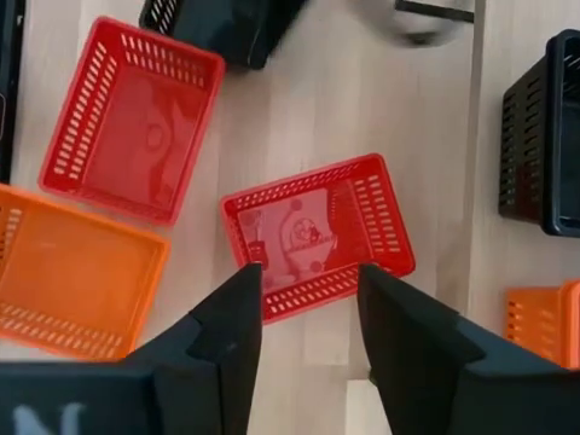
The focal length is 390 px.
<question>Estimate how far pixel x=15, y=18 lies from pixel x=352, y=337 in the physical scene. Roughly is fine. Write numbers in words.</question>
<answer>forty-five centimetres</answer>
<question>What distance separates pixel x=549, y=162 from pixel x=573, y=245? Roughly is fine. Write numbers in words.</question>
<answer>nine centimetres</answer>
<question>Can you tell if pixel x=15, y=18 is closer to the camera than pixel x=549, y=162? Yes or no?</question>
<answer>no</answer>
